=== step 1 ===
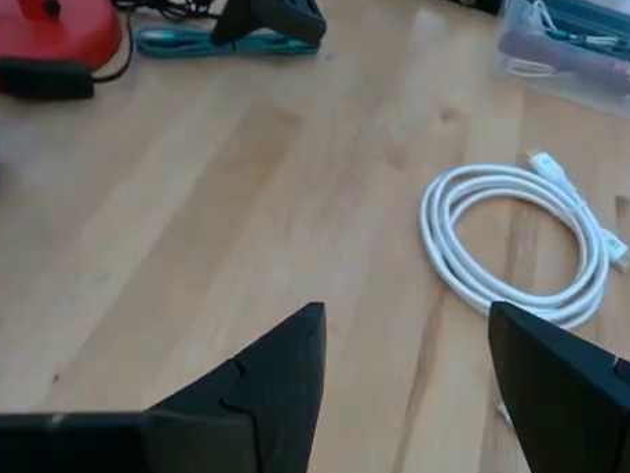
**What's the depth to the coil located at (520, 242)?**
33.5 cm

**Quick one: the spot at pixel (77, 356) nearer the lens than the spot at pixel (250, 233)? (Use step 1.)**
Yes

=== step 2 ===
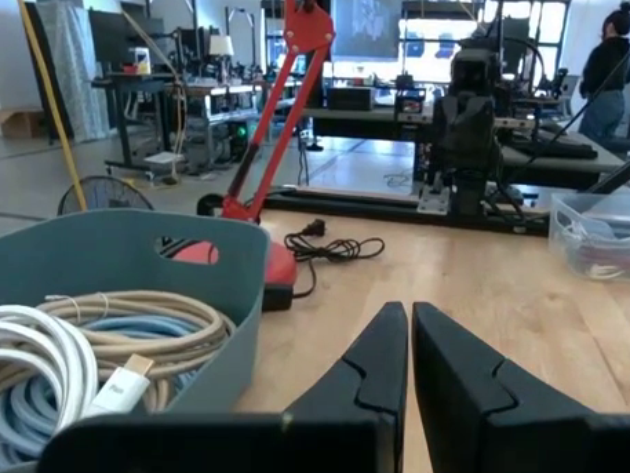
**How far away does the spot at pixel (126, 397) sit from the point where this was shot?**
23.5 cm

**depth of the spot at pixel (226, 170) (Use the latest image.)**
485.4 cm

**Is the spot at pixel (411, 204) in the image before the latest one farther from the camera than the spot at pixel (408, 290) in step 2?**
No

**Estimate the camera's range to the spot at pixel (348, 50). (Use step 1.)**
45.6 cm

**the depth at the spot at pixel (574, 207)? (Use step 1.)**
33.3 cm

